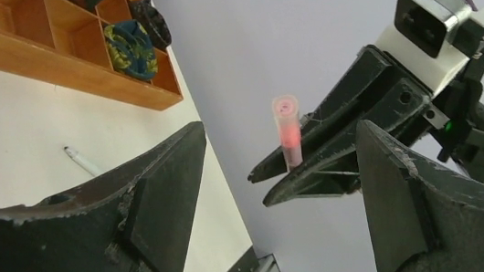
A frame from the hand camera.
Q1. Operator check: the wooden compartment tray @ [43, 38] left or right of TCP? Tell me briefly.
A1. Aligning the TCP with the wooden compartment tray @ [43, 38] requires a shift to the left.

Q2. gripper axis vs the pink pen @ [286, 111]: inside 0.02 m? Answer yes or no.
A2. yes

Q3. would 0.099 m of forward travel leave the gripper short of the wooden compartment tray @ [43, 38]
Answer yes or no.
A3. yes

